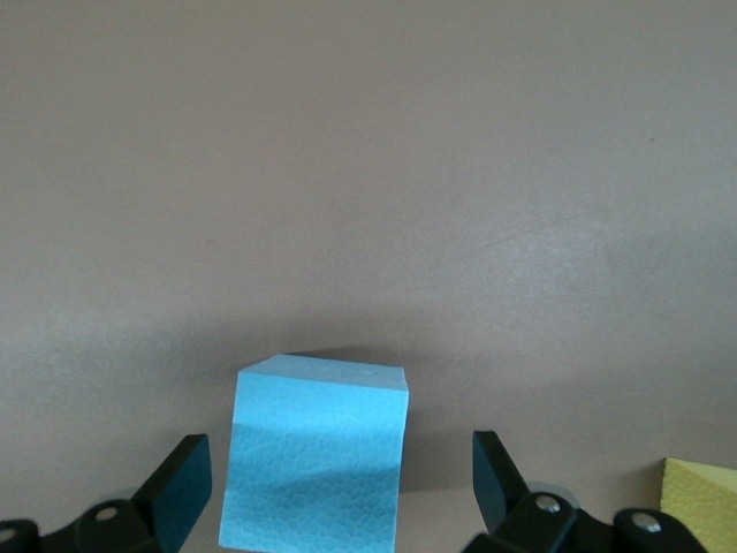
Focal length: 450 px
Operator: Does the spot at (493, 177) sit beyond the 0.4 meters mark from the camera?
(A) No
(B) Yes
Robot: A
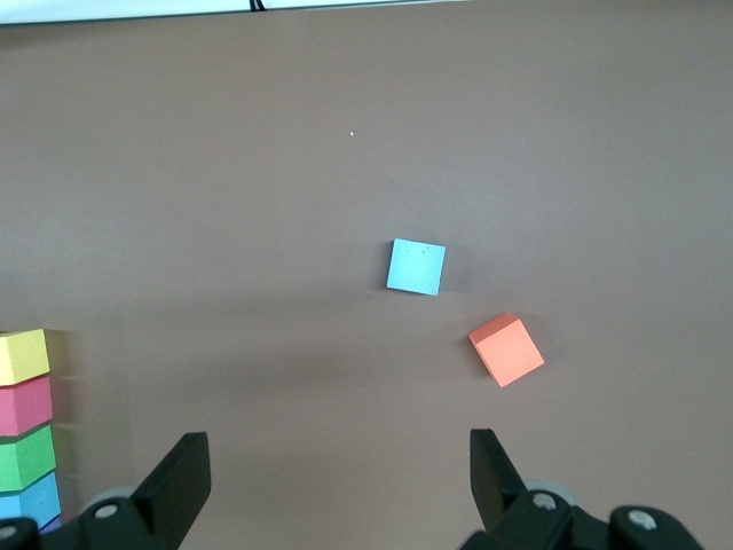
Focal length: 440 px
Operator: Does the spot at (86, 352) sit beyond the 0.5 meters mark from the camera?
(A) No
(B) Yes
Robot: B
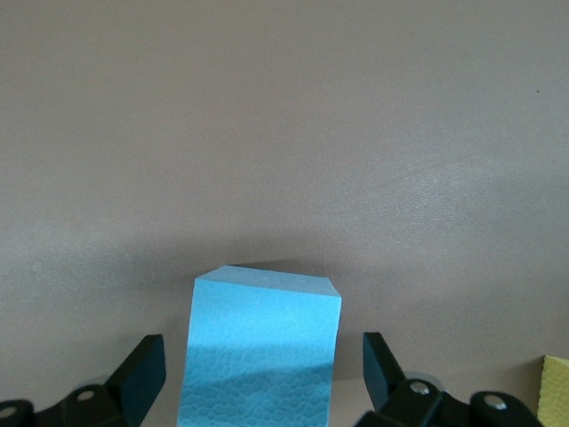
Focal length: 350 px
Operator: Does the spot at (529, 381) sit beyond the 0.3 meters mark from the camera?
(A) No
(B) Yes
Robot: A
